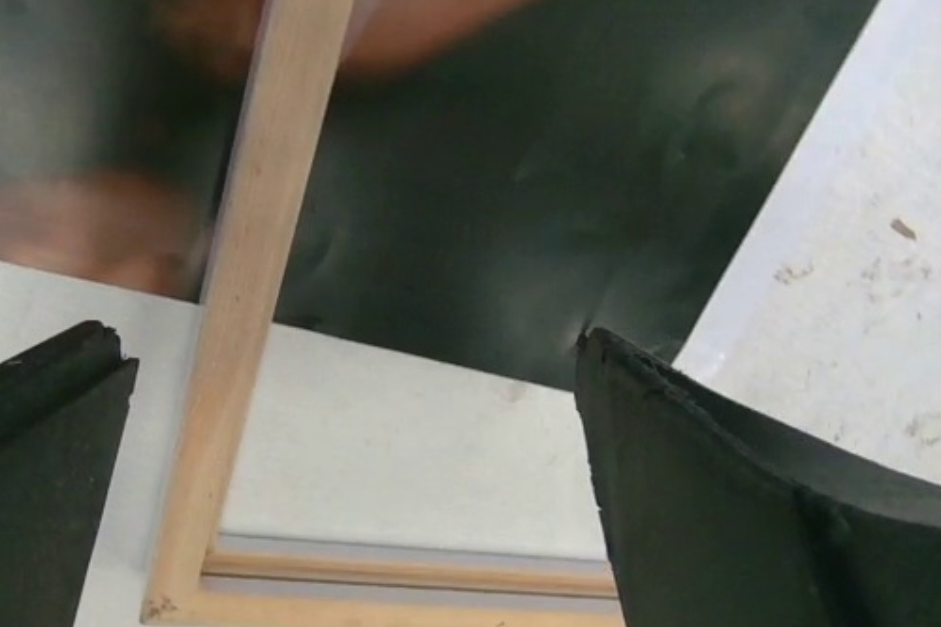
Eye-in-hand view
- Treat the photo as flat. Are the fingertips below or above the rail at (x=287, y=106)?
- below
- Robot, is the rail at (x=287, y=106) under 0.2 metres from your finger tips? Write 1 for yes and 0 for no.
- 1
